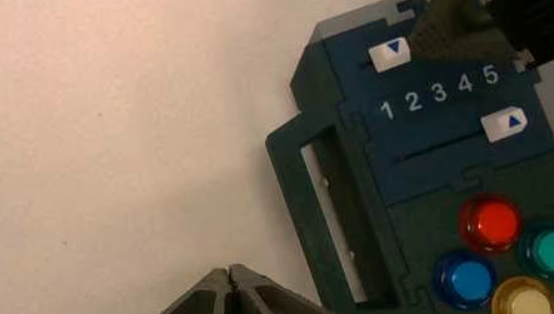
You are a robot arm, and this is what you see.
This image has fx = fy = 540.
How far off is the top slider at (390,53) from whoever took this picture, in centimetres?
About 31 centimeters.
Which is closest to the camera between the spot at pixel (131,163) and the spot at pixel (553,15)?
I'd say the spot at pixel (553,15).
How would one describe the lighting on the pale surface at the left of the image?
Dim and warm, with soft shadows
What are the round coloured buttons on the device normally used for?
Being pressed to give an input
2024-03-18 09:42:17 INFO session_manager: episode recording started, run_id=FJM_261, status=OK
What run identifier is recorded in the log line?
FJM_261
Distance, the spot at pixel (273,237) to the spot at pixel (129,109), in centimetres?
Close to 14 centimeters.
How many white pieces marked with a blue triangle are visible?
There are two white pieces marked with a blue triangle.
